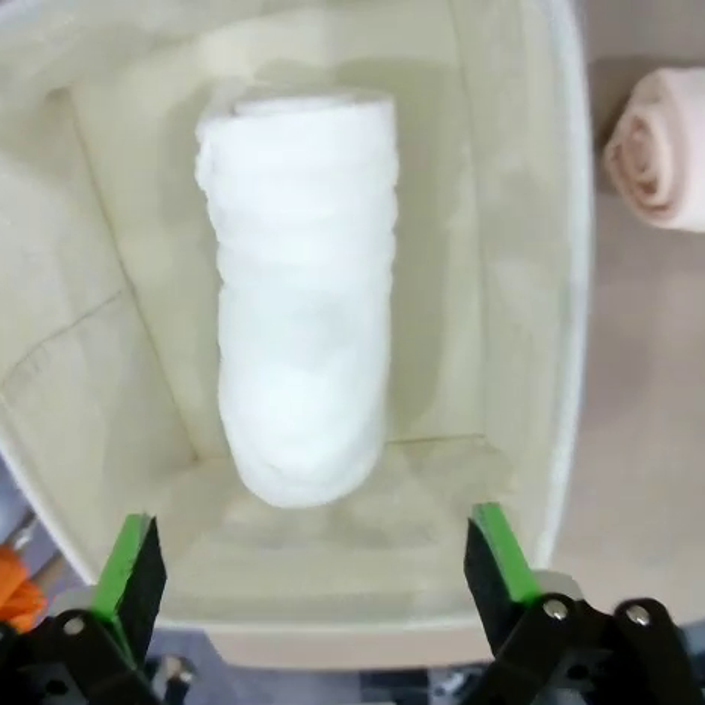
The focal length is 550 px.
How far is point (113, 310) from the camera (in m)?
0.282
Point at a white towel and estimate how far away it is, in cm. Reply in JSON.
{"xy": [299, 302], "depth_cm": 21.8}
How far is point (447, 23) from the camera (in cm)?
21.1
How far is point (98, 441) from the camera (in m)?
0.264
